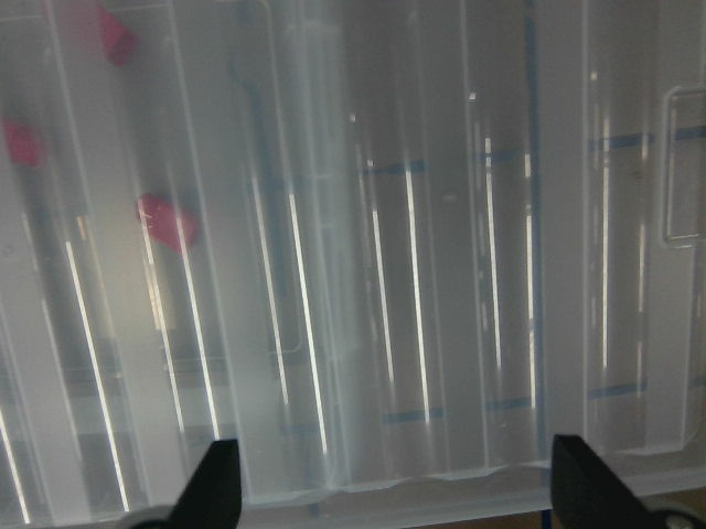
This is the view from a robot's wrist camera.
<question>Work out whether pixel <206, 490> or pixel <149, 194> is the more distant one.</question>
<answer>pixel <149, 194></answer>
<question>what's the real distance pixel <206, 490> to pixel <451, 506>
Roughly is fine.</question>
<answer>24 centimeters</answer>
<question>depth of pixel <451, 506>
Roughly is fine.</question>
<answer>32 centimeters</answer>
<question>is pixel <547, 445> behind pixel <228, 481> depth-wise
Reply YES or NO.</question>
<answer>YES</answer>
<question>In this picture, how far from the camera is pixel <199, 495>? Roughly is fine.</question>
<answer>11 centimeters</answer>
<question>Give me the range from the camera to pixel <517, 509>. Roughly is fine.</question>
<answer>32 centimeters</answer>
